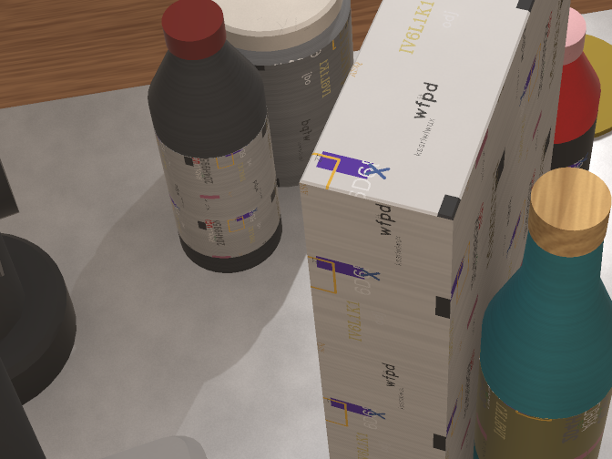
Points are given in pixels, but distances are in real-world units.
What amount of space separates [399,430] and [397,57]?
0.173 m

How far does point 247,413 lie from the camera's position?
0.744m

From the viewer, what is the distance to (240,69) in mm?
701

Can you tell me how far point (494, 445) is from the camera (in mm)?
644

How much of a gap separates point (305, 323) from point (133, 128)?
18.1 cm

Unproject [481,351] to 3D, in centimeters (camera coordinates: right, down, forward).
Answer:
(7.6, 5.3, 61.2)

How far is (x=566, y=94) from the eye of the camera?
0.707 m

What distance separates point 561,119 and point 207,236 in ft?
0.663

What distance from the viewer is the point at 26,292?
2.483ft

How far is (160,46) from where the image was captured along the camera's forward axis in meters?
1.858

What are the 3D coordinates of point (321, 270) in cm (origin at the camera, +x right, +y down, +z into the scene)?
(0.6, 1.5, 52.3)

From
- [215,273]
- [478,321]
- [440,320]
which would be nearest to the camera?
[440,320]

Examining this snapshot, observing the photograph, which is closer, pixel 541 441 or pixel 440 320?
pixel 440 320

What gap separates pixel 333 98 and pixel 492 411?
0.232m

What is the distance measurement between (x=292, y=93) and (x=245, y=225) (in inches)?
3.00

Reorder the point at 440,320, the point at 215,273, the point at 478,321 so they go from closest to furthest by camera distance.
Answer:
1. the point at 440,320
2. the point at 478,321
3. the point at 215,273

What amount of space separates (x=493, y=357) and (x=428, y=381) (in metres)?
0.046

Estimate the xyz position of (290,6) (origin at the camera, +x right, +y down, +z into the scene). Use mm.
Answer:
(-8, -117, 738)

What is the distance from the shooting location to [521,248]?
695 millimetres

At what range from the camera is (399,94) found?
0.503 metres

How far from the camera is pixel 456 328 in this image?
1.778 ft
